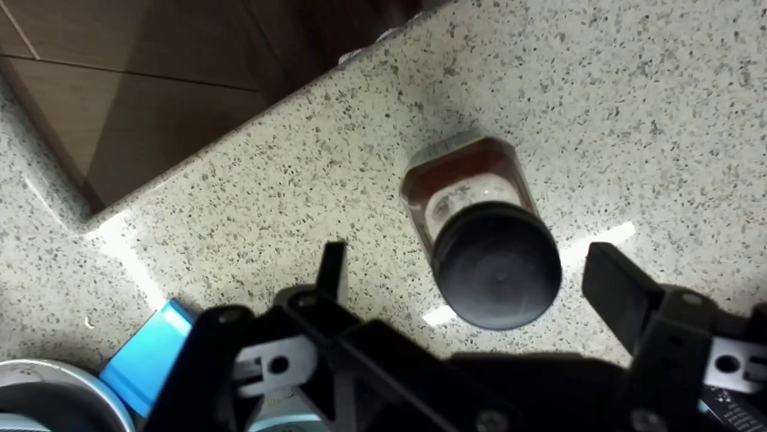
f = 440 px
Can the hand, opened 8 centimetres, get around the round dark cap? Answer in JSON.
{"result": true}
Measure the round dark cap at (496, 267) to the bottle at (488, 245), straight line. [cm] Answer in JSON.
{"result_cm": 0.8}
